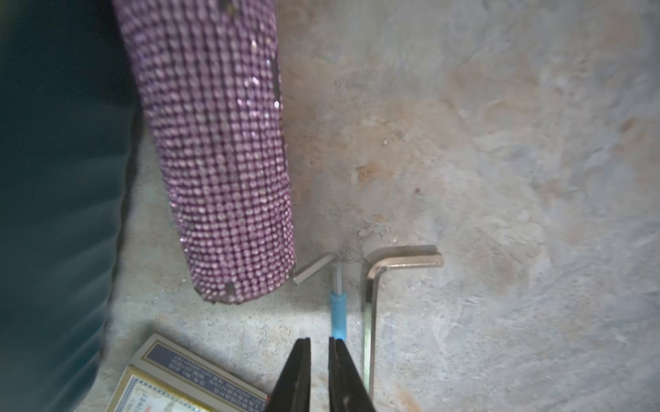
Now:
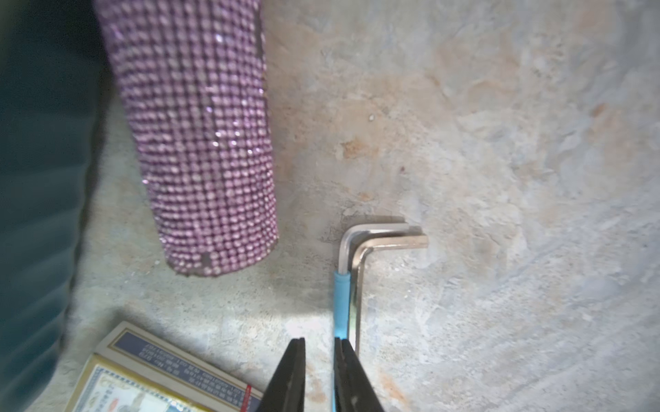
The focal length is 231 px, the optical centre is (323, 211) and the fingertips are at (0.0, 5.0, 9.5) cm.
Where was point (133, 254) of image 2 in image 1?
[163, 272]
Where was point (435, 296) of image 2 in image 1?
[453, 314]
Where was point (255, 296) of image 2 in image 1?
[275, 312]
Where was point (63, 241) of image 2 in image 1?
[103, 266]
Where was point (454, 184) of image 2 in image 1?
[471, 204]
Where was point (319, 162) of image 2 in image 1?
[334, 186]
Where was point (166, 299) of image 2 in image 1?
[192, 314]
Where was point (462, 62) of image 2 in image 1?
[477, 84]
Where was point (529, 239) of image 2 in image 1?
[554, 257]
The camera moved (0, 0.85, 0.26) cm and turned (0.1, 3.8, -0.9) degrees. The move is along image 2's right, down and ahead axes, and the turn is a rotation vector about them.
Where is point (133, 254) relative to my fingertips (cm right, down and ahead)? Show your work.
Same point in image 1: (163, 272)
Lens distortion: small, but non-square pixels can throw off triangulation
Depth ≈ 9.9 cm
Right of the camera = (x − centre x) × depth / focal length = (133 − 323) × 9.9 / 231 = -8.1 cm
Down from the camera = (y − centre y) × depth / focal length = (254 − 211) × 9.9 / 231 = 1.8 cm
Offset = (right, down, depth) − fingertips = (-8.1, 1.8, 9.9) − (0.0, 5.0, 9.5) = (-8.1, -3.2, 0.4) cm
Between the fingers? no
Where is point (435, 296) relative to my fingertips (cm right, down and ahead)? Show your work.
Same point in image 1: (453, 314)
Lens distortion: small
Without the rotation = (453, 314) rotated by (-0.1, -3.8, 0.9) degrees = (432, 313)
Parallax in y = 313 − 296 = 17 px
Pixels from centre = 313 − 211 = 102 px
Depth = (focal length × move down − pixels from centre × move ahead) / parallax = (231 × 0.85 − 102 × 0.26) / 17 = (196.35 − 26.52) / 17 = 169.83 / 17 = 10.0 cm
Right of the camera ≈ 4.9 cm
Down from the camera ≈ 3.4 cm
Offset = (right, down, depth) − fingertips = (4.9, 3.4, 10.0) − (0.0, 5.0, 9.5) = (4.9, -1.6, 0.5) cm
Between the fingers? maybe
